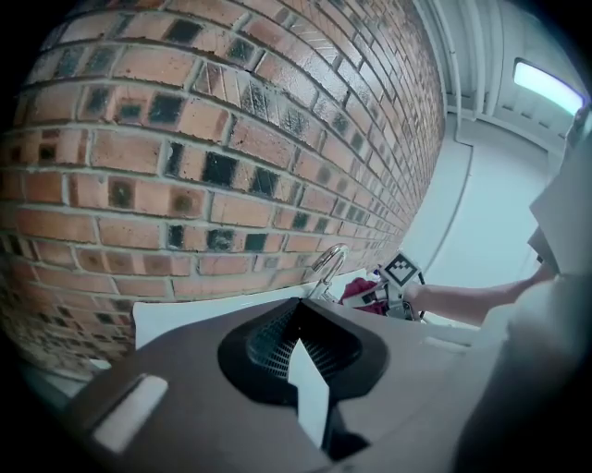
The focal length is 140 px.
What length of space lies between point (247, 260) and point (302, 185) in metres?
0.199

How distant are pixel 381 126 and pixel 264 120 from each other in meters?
0.361

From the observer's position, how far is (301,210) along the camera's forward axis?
0.308m

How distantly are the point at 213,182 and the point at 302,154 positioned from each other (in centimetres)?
16.6

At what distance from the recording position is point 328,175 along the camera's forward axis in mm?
304

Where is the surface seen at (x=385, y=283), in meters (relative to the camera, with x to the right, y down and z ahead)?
(0.183, 0.102, 0.254)

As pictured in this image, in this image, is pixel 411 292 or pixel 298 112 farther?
pixel 411 292

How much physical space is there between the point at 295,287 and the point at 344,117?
1.626 feet

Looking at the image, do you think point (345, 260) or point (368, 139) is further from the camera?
point (345, 260)

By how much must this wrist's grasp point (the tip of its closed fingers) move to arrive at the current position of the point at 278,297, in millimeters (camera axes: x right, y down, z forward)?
(-63, 138, 285)

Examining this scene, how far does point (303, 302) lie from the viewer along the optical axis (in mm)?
99

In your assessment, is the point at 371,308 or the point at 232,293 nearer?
the point at 371,308

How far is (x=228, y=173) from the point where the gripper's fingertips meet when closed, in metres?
0.201

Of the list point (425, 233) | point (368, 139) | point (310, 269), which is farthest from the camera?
point (425, 233)

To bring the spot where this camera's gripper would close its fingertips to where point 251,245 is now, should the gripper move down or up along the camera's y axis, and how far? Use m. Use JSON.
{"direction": "up", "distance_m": 0.031}

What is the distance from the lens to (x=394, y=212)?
0.691 metres

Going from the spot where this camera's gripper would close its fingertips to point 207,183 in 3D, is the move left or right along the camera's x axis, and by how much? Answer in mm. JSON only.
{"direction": "left", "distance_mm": 141}

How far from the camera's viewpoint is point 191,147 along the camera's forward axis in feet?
0.470

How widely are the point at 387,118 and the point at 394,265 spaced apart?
0.432 meters

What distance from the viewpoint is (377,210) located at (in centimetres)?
54.3

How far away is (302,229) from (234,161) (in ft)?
0.693

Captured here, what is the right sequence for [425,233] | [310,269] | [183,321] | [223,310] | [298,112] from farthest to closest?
[425,233] → [310,269] → [223,310] → [183,321] → [298,112]

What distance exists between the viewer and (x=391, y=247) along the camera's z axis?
105.7cm

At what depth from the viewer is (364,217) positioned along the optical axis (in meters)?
0.503

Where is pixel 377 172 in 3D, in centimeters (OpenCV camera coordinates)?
(27.1, -21.0, 41.0)

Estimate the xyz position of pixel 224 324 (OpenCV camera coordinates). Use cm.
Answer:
(-4.2, 5.2, 6.6)

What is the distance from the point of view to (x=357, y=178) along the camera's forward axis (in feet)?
1.200
